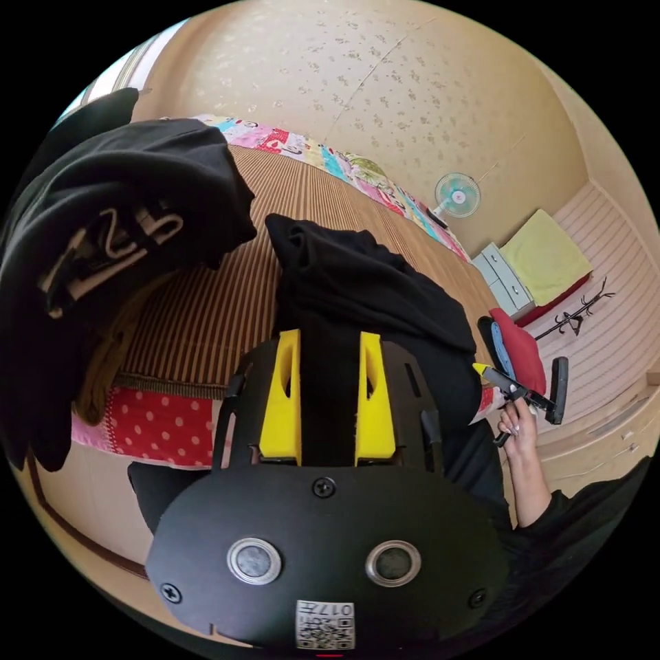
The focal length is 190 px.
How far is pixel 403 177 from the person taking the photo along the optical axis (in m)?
1.30

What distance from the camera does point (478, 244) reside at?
1.90 meters

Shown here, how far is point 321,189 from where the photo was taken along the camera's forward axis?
1.744 ft

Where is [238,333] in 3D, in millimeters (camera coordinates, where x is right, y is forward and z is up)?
(-104, 200, 4)

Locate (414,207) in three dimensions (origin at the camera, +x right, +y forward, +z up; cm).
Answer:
(62.0, 120.5, 98.4)

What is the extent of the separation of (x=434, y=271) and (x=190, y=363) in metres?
0.78

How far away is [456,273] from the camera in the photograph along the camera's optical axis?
830 millimetres

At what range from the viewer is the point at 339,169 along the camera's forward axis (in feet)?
2.79

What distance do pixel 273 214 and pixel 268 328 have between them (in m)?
0.20

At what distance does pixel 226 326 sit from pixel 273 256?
0.14m

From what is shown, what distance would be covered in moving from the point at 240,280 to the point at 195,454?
0.689 ft

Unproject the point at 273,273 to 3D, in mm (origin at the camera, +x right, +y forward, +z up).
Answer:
(-85, 264, 92)

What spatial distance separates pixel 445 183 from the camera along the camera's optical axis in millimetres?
1135

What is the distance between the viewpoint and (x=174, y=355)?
0.513ft

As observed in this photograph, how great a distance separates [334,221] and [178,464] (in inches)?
21.95

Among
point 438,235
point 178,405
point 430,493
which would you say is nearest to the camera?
point 430,493

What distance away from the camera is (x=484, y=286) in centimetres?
104.1

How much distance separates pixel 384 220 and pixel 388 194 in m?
0.57

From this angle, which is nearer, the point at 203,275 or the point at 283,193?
the point at 203,275

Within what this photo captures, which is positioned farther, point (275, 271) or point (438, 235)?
point (438, 235)

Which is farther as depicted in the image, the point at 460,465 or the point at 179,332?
the point at 460,465

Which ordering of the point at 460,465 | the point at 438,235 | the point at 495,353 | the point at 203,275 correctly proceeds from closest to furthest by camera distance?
the point at 203,275, the point at 460,465, the point at 495,353, the point at 438,235

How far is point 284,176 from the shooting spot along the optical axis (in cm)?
46.3
